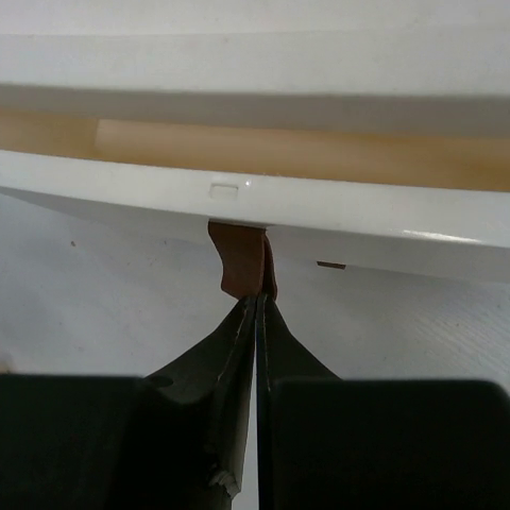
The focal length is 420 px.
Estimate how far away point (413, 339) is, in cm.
31.1
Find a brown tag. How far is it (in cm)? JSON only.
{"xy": [244, 249], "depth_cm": 13.7}
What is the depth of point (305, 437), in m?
0.031
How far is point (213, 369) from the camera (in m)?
0.084
